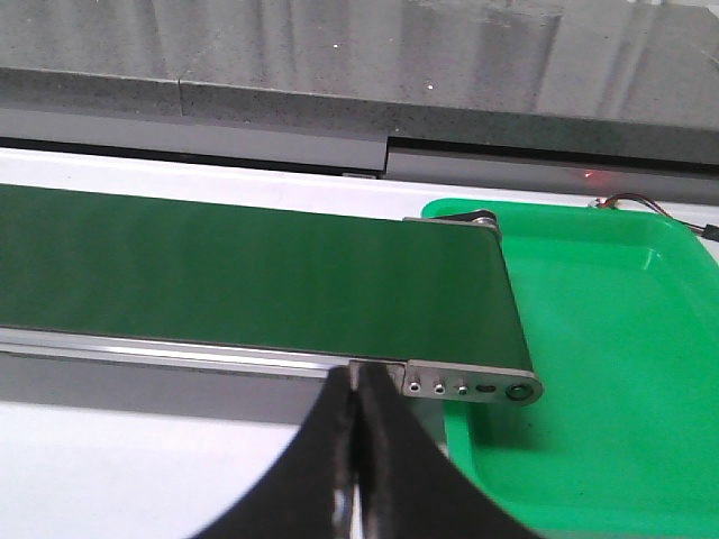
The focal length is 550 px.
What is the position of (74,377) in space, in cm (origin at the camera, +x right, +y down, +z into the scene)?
(-19.2, 8.3, 38.2)

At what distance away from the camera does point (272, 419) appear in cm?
36.9

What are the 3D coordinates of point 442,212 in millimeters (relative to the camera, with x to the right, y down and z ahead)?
(82, -42, 527)

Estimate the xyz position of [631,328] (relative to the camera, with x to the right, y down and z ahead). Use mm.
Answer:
(229, 60, 463)

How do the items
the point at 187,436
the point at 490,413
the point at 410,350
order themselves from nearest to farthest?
the point at 410,350, the point at 187,436, the point at 490,413

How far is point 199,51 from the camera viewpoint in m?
0.646

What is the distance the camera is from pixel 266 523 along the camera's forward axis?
63 mm

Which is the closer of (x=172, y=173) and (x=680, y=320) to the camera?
(x=680, y=320)

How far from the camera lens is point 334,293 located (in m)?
0.369

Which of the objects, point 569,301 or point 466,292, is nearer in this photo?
point 466,292

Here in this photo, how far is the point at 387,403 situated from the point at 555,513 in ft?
0.837

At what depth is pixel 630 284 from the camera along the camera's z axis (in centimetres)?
51.2

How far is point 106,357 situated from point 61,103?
376 millimetres

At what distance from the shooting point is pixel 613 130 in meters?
0.579

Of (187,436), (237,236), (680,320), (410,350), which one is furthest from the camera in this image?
(680,320)

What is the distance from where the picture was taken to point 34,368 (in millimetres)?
386

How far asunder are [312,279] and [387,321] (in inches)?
2.45

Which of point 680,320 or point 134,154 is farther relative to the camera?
point 134,154

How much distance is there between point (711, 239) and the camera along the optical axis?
576 mm

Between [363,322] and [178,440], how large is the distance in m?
0.139

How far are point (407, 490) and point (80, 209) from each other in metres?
0.417

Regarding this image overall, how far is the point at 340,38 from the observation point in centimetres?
72.6

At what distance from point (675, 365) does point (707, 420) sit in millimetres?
51
